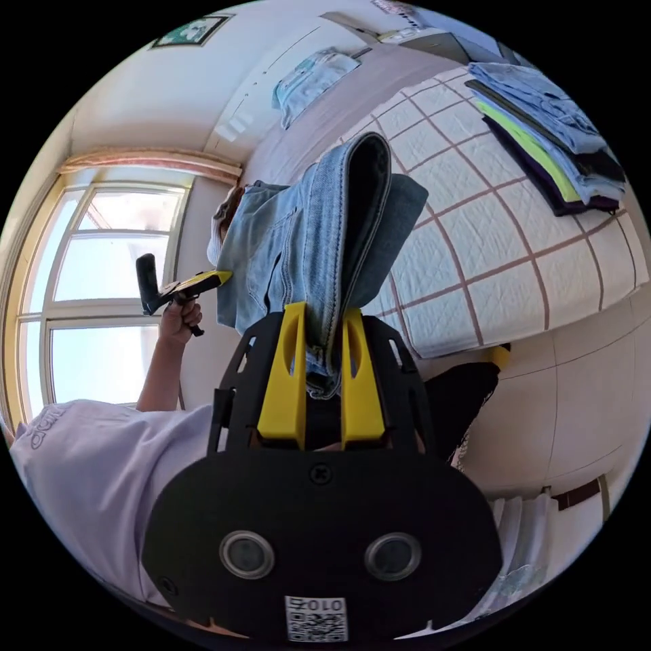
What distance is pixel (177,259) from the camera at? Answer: Maybe 136.2cm.
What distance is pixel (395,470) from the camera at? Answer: Maybe 4.5cm.
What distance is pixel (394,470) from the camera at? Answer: Maybe 4.5cm.
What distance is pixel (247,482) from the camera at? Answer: Maybe 4.1cm.
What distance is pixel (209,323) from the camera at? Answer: Maybe 155.5cm.
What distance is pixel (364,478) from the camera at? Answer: Maybe 4.4cm.
